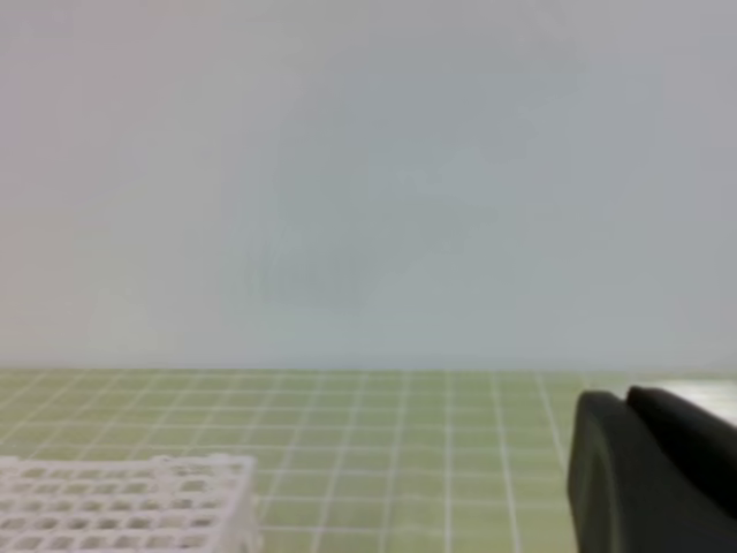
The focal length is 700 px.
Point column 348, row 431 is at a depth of 0.654 meters.
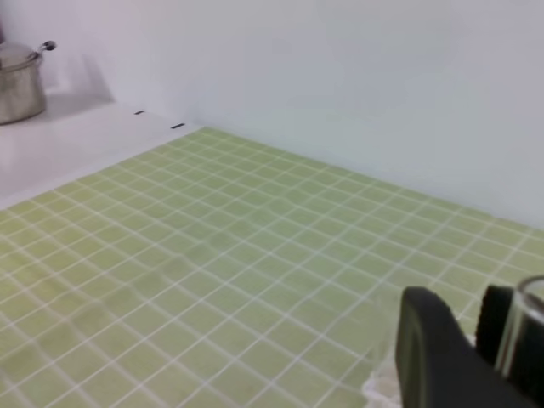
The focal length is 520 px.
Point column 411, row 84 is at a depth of 0.740 meters.
